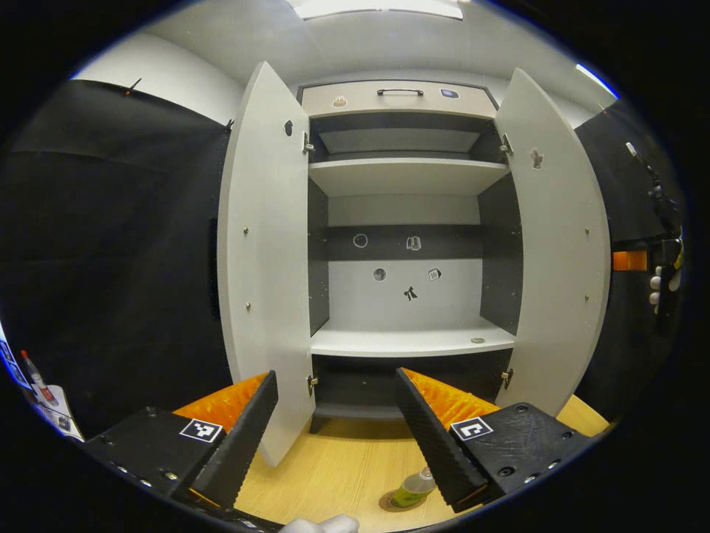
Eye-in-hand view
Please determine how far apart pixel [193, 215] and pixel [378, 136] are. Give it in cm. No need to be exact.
75cm
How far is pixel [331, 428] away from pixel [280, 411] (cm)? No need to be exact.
34cm
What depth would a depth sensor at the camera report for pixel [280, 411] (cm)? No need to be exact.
29cm
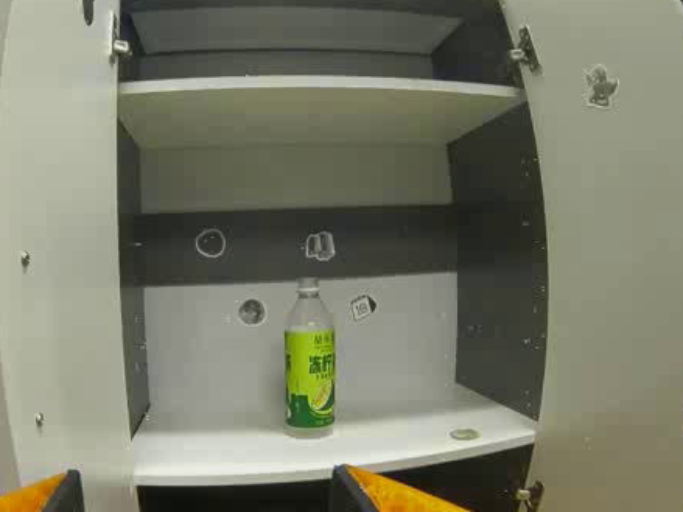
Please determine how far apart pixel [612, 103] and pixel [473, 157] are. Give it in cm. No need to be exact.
31cm
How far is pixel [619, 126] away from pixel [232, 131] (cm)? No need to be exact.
46cm
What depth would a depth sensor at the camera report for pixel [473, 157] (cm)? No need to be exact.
69cm
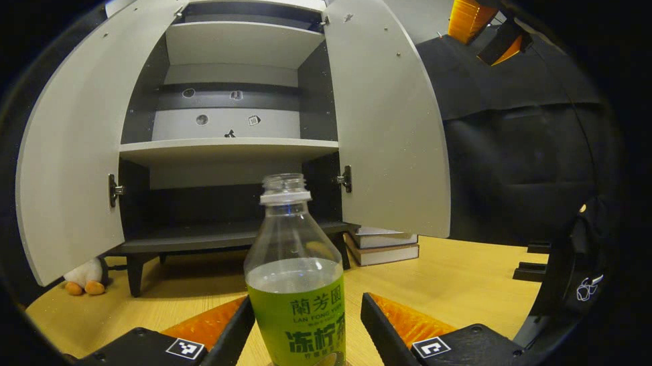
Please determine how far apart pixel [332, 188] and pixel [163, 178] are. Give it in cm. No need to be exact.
46cm
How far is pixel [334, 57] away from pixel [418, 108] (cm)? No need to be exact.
32cm
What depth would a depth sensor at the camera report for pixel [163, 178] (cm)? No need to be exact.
46cm
